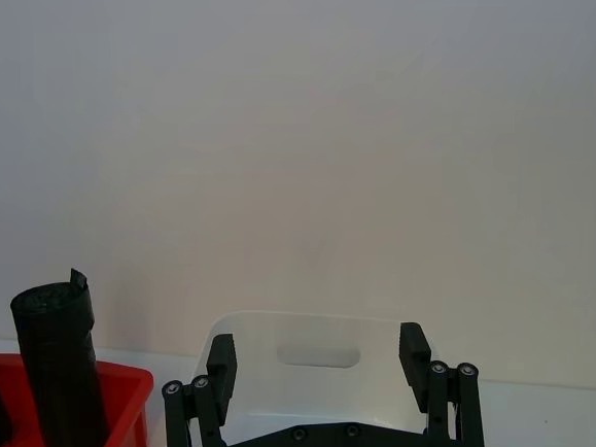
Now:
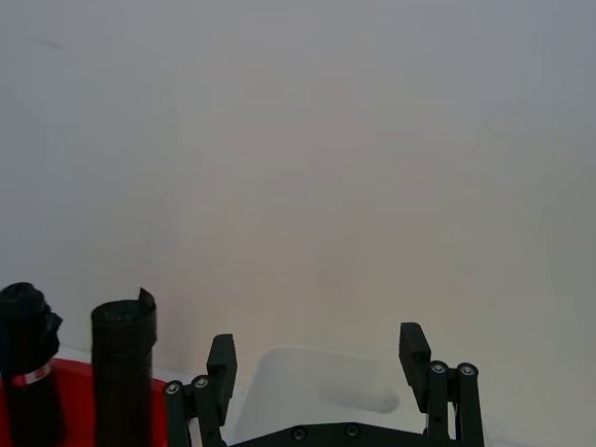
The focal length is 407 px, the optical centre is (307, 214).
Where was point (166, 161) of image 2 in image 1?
[86, 127]
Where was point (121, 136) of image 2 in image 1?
[30, 103]
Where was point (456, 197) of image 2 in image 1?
[402, 141]
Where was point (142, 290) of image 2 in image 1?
[73, 271]
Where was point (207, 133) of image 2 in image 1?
[128, 92]
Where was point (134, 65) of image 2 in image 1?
[30, 17]
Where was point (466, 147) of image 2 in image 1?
[409, 87]
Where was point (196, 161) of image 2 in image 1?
[120, 124]
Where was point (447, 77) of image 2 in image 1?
[382, 10]
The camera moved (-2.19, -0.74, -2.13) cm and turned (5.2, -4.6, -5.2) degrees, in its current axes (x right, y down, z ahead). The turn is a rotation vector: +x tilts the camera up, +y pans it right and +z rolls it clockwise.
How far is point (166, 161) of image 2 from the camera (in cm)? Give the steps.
Same point in image 1: (86, 127)
Lens distortion: small
Corrected for the turn = (86, 127) rotated by (-5.2, 4.6, 5.2) degrees = (136, 150)
Parallax in x = 136 - 166 = -30 px
Pixels from centre = 136 - 307 = -171 px
Depth = (focal length * move right - pixels from centre * move ahead) / parallax = (407 * (-2.19) - (-171) * (-2.13)) / (-30) = (-891.33 - 364.23) / (-30) = -1255.56 / (-30) = 41.9 cm
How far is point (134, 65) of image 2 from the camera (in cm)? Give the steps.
Same point in image 1: (30, 17)
Lens distortion: small
Corrected for the turn = (30, 17) rotated by (-5.2, 4.6, 5.2) degrees = (100, 48)
Parallax in x = 100 - 134 = -34 px
Pixels from centre = 100 - 307 = -207 px
Depth = (focal length * move right - pixels from centre * move ahead) / parallax = (407 * (-2.19) - (-207) * (-2.13)) / (-34) = (-891.33 - 440.91) / (-34) = -1332.24 / (-34) = 39.2 cm
